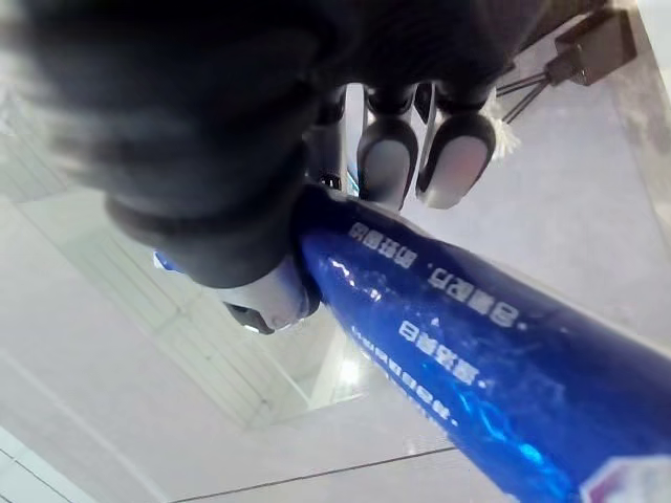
i need the depth for the surface at (460, 170)
Answer in a sentence. Answer: The surface at (460, 170) is at a depth of 4.2 inches.
Note to self: check how much farther the surface at (373, 461) is from the camera than the surface at (216, 264). Answer in a sentence. Answer: The depth gap between the surface at (216, 264) and the farther surface at (373, 461) is 27.4 inches.
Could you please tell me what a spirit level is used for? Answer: A spirit level is used to check whether a surface is perfectly horizontal or vertical.
For this image, determine the depth of the tube at (460, 334). Answer in a sentence. Answer: The camera sees the tube at (460, 334) at a depth of 2.5 inches.
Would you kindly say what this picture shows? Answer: This picture shows a close-up of a robotic hand gripping a blue tube printed with white Chinese characters.
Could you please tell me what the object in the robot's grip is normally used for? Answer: A squeezable tube like this is normally used to hold and dispense a paste or cream.
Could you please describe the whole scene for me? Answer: A dark robotic hand with grey fingertips is holding a shiny blue tube with white writing on it. Behind it is a pale, smooth surface with bright patches that look like reflections. A brown, box-like shape is partly visible in the upper right.
